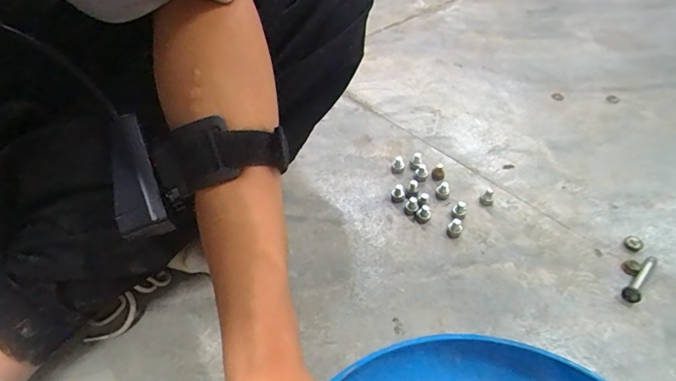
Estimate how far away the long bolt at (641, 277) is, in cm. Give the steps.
Edges: (656, 258), (626, 301)
Physical size ≈ 4.6 cm
Apparent size = √((656 − 626)² + (301 − 258)²) = 52 px
Focal length ≈ 400 px
Depth = focal length × physical size / apparent size = 400 × 4.6 / 52 = 35.4 cm
